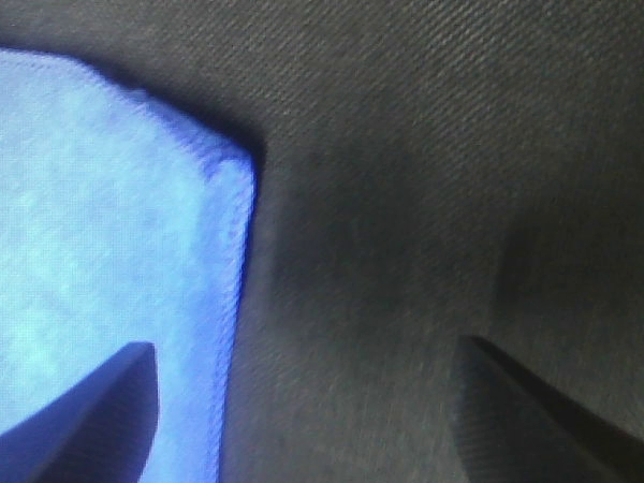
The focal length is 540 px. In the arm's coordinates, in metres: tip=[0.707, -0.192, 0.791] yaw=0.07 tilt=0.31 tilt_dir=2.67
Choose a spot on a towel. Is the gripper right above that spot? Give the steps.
Towel: at (103, 206)
Where the gripper would land: (330, 327)
Error right in the image ≈ -0.070 m
Error up in the image ≈ 0.031 m
Image right, in the arm's axes = (cos(yaw), sin(yaw)) = (cos(0.07), sin(0.07)) = (0.998, 0.070)
Image up, in the arm's axes = (-sin(yaw), cos(yaw)) = (-0.070, 0.998)
Move = error right * image right + error up * image up = -0.070 * (0.998, 0.070) + 0.031 * (-0.070, 0.998) = (-0.072, 0.026) m
Goal = tip + move = (0.707, -0.192) + (-0.072, 0.026) = (0.635, -0.166) m
Length of the move = sqrt((-0.072)^2 + 0.026^2) = 0.077 m
Lined up (within 0.02 m)? 0.077 >= 0.02, so no
